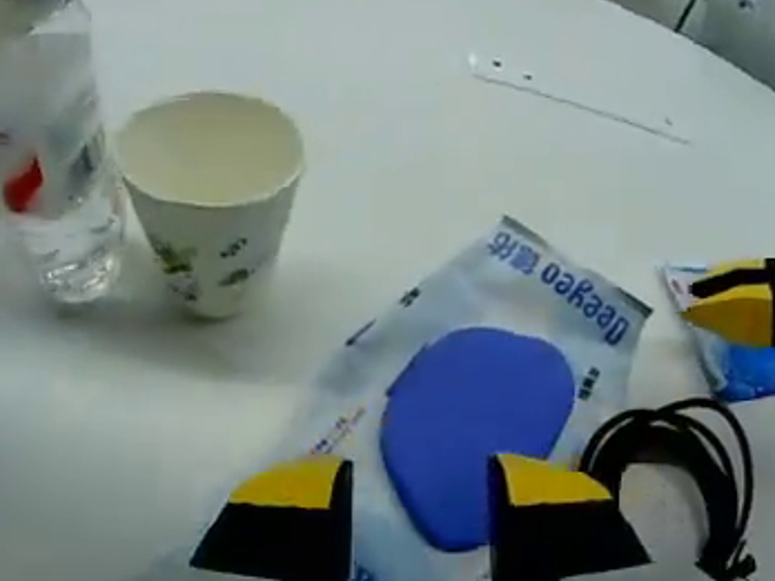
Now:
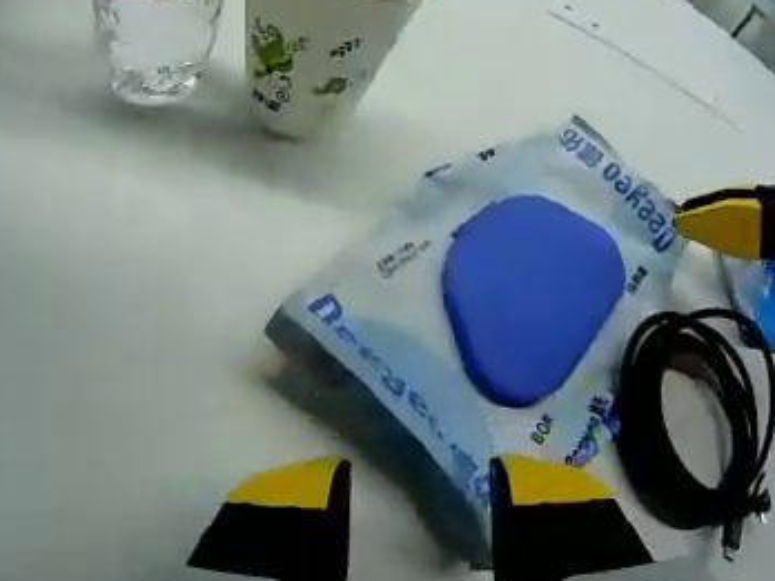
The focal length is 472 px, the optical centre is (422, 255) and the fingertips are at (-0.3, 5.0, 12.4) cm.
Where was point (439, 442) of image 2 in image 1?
out of view
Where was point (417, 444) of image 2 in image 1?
out of view
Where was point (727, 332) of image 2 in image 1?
[703, 418]
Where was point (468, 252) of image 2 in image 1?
[404, 408]
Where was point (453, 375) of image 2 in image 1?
[399, 533]
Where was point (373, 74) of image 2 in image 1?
[275, 250]
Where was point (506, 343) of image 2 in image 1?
[451, 490]
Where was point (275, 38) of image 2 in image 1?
[167, 247]
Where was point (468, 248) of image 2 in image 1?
[404, 403]
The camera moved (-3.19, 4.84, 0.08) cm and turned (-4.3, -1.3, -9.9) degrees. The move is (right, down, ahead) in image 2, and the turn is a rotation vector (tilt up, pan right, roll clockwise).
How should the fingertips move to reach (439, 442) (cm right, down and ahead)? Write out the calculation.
Same point in image 1: out of view, so can't triangulate
Depth ~ 12.8 cm
Right of the camera ~ 0.5 cm
Down from the camera ~ 5.4 cm
From the fingertips = (right, down, depth) - fingertips = (0.5, 5.4, 12.8) - (-0.3, 5.0, 12.4) = (0.8, 0.4, 0.4) cm
Between the fingers? yes
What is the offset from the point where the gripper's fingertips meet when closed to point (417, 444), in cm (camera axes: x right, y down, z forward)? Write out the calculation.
Same point in image 1: out of view, so can't triangulate
Depth ~ 13.6 cm
Right of the camera ~ -0.1 cm
Down from the camera ~ 5.8 cm
From the fingertips = (right, down, depth) - fingertips = (-0.1, 5.8, 13.6) - (-0.3, 5.0, 12.4) = (0.2, 0.8, 1.2) cm
Between the fingers? maybe
